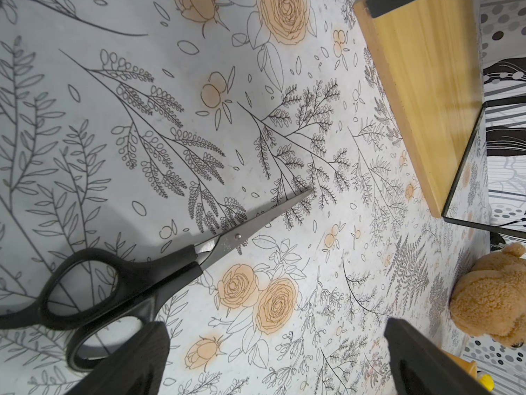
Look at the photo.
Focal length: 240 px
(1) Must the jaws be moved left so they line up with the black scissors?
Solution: Yes
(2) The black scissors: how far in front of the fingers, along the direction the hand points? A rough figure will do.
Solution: Roughly 2 cm.
